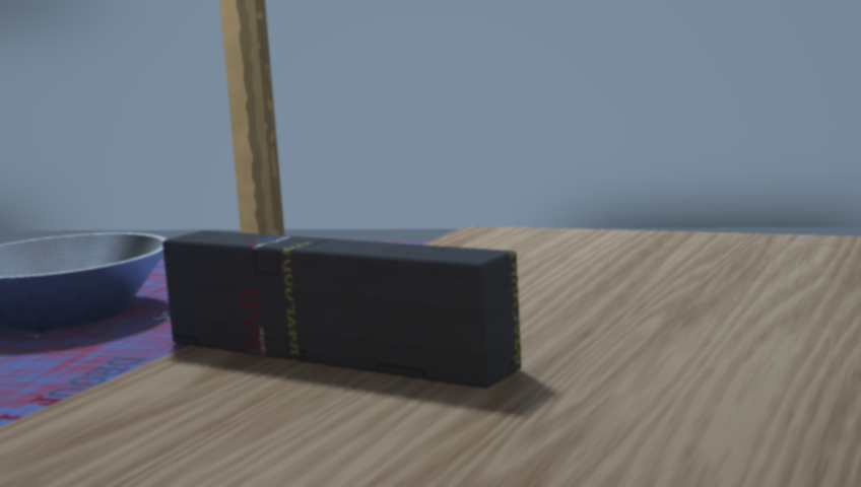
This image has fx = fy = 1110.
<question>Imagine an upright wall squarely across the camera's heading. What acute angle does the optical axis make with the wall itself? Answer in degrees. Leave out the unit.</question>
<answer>79</answer>
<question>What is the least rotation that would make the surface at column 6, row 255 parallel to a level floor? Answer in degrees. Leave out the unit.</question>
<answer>54</answer>
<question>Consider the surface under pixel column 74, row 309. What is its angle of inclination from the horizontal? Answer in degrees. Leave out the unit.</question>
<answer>50</answer>
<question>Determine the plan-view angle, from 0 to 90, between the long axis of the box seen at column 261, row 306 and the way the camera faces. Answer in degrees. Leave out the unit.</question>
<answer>56</answer>
